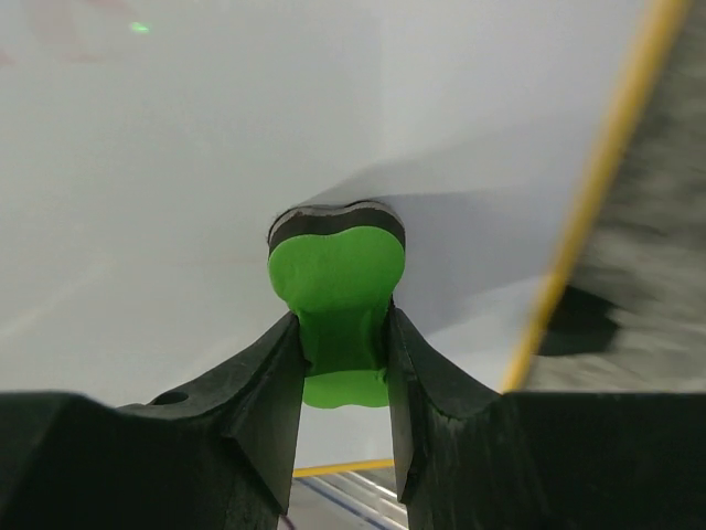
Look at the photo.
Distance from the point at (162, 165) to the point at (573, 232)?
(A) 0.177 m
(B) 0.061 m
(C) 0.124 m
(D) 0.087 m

(C) 0.124 m

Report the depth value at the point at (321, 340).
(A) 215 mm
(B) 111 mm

(B) 111 mm

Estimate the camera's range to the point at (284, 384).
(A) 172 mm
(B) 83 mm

(B) 83 mm

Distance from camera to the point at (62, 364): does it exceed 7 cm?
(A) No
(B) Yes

(B) Yes

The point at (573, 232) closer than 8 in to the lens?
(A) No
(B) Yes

(B) Yes

